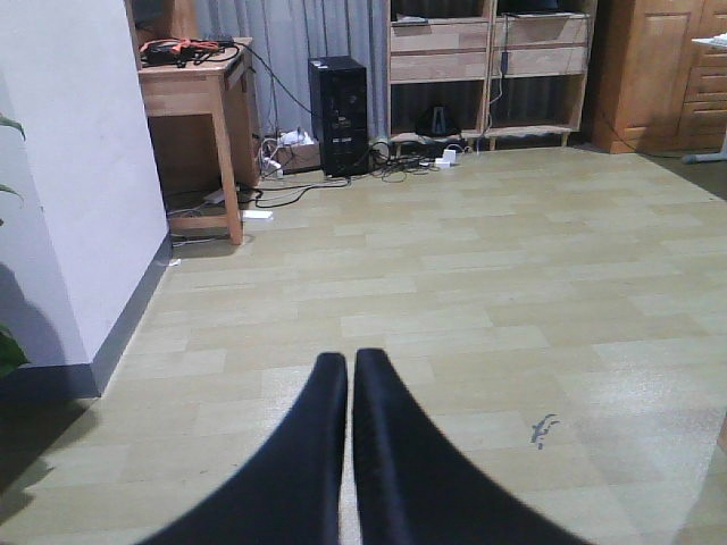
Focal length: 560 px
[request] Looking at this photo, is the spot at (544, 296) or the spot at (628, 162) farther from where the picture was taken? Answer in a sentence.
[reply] The spot at (628, 162) is the more distant one.
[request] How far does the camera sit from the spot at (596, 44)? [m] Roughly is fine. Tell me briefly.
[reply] Maybe 3.4 m.
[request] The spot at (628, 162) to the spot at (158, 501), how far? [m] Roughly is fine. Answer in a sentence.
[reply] It comes to 3.0 m.
